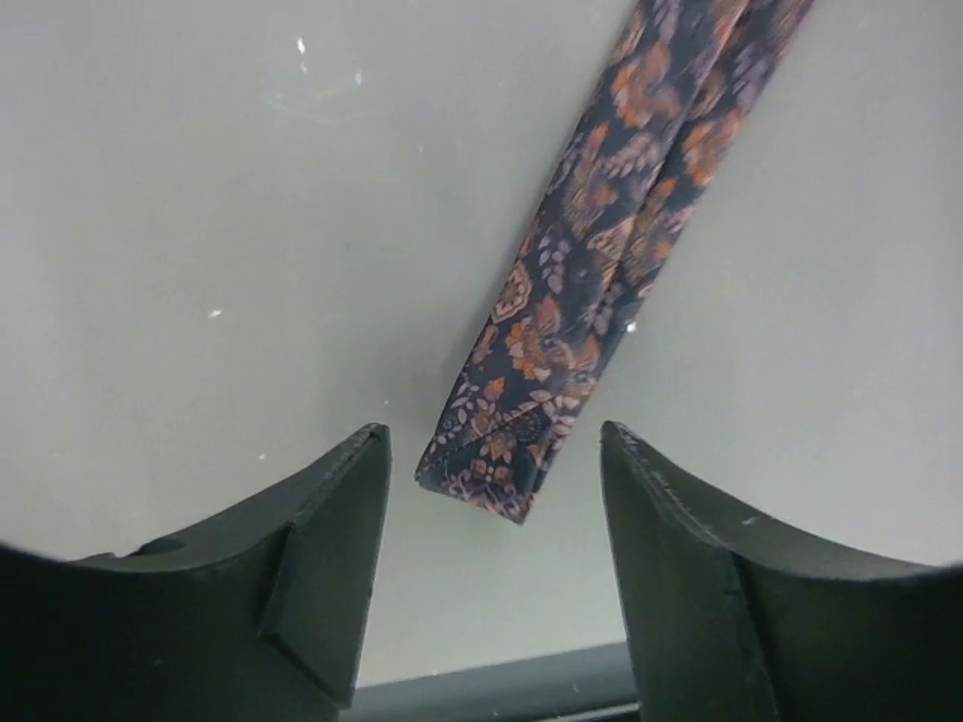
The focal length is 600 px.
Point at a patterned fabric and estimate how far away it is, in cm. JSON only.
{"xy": [694, 60], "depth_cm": 17.8}
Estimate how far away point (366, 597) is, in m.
0.13
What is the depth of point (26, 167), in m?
0.19
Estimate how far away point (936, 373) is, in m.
0.21
